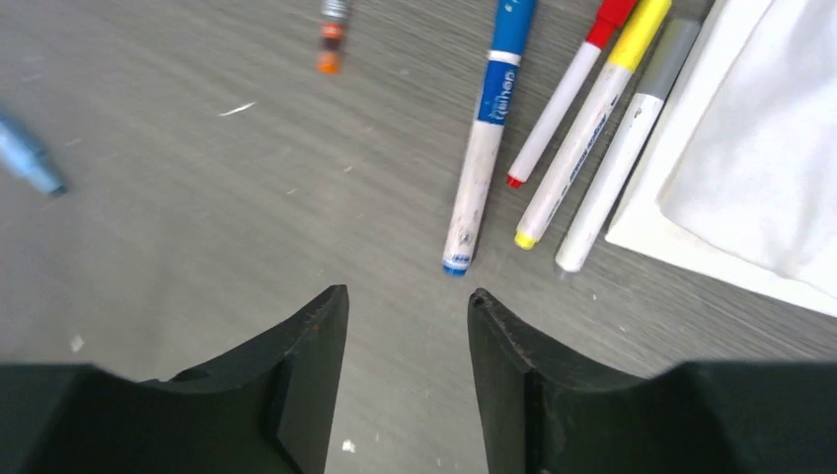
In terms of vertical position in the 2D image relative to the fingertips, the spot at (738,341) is further down.
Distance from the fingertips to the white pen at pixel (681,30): 0.159 m.
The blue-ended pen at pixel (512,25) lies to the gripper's right.
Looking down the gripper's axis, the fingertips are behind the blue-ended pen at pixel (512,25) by 0.113 m.
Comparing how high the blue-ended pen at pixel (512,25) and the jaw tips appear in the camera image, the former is higher.
